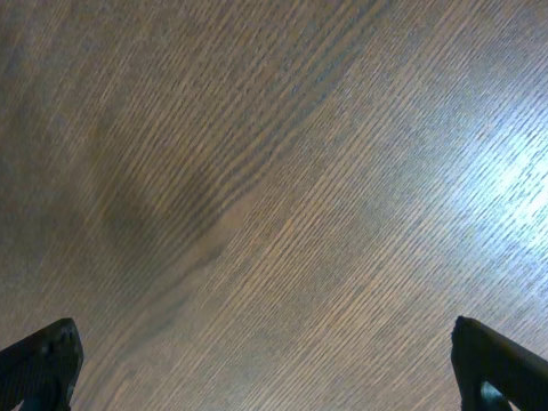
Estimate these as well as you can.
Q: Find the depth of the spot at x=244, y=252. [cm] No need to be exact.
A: It's roughly 20 cm from the lens.
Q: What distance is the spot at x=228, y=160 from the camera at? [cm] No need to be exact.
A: Depth: 19 cm.
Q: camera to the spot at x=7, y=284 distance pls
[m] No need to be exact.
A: 0.21 m or so.
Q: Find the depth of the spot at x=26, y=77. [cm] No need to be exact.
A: It's about 19 cm away.
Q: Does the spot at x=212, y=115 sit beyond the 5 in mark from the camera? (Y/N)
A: Y.
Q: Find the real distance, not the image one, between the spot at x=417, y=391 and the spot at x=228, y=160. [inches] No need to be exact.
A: 7 in
